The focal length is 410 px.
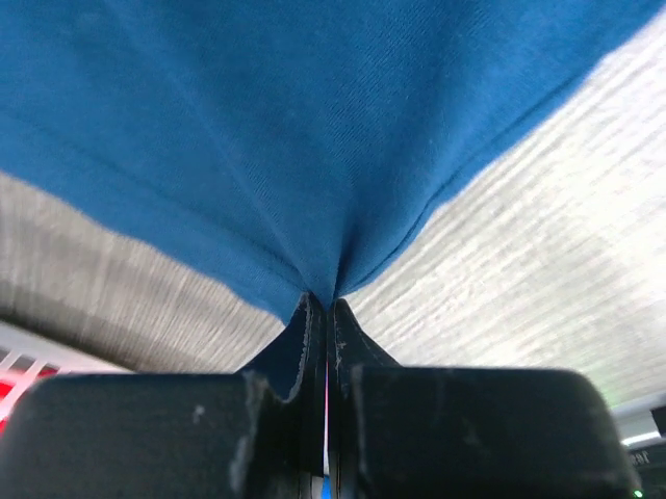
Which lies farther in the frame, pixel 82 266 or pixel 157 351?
pixel 157 351

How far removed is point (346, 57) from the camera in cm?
9.3

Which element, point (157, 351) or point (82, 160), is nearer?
point (82, 160)

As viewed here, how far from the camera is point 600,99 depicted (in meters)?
0.095

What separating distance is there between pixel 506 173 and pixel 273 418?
0.097 m

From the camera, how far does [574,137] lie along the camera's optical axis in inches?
4.05

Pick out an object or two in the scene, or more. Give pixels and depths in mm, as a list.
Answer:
- navy t-shirt (313, 136): 110 mm

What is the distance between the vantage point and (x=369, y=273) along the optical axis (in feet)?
0.469

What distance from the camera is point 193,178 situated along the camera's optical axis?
0.126 meters

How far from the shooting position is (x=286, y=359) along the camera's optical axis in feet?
0.277

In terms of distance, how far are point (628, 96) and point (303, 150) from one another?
0.262ft

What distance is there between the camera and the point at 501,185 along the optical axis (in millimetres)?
115

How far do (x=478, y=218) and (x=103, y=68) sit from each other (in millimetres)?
112

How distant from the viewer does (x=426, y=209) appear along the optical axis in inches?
4.78

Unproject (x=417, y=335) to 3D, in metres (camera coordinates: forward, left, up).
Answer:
(0.172, -0.035, -0.035)

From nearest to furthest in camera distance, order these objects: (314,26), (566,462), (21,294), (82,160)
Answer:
1. (566,462)
2. (314,26)
3. (82,160)
4. (21,294)

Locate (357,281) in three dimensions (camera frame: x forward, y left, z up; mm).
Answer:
(144, -8, -10)

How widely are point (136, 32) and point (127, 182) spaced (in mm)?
51
